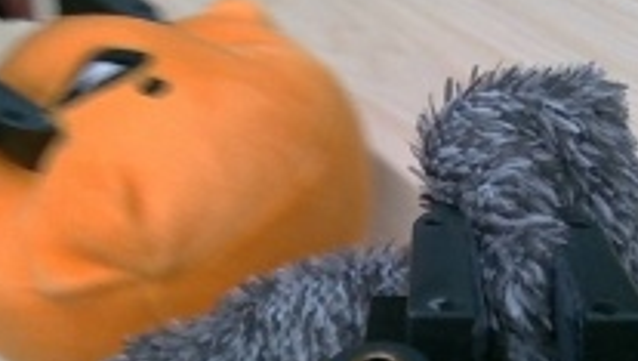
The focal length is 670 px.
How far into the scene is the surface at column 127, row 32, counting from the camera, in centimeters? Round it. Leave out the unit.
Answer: 18
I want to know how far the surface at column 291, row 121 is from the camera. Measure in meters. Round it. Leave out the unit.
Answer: 0.17
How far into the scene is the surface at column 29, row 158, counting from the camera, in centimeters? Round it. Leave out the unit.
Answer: 18
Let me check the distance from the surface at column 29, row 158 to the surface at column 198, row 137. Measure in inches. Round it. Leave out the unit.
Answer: 2
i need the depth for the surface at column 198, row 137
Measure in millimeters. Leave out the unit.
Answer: 162
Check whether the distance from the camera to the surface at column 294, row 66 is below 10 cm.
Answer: No
